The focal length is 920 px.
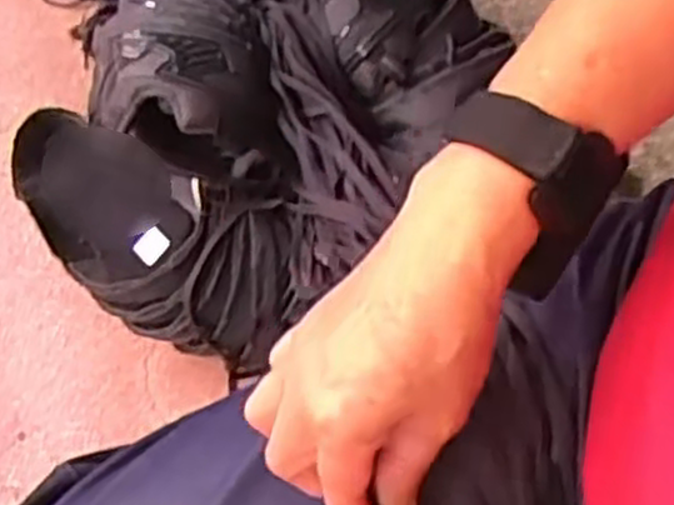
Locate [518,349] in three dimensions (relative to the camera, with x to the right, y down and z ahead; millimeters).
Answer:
(78, 41, 399)

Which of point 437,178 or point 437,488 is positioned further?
point 437,488

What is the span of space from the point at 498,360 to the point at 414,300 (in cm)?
8.9

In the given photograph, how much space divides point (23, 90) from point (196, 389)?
37.0cm

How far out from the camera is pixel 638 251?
0.420 meters

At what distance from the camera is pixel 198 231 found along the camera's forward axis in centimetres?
74.7

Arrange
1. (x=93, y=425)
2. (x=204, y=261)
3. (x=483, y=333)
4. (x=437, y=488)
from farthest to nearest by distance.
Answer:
(x=93, y=425)
(x=204, y=261)
(x=437, y=488)
(x=483, y=333)

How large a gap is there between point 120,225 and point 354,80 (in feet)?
0.809

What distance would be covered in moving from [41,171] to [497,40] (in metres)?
0.432

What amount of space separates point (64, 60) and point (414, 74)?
41.5 centimetres

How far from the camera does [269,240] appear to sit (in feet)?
2.485

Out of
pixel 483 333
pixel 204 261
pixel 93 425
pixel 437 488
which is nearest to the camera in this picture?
pixel 483 333

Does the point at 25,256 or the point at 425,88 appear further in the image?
the point at 25,256

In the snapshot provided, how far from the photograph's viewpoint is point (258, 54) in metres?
0.722

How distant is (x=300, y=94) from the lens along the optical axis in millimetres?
716

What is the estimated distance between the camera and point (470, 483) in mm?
382

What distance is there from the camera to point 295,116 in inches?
28.14

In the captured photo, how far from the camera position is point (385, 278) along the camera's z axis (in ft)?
1.096

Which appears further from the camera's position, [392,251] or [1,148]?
[1,148]

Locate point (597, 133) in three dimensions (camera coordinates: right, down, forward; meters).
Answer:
(0.089, -0.041, 0.316)

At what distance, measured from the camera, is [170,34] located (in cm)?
69.1

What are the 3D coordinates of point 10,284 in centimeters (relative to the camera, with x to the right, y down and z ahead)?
(-31.5, 3.1, 89.0)

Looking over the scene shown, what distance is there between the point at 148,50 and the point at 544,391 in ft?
1.401
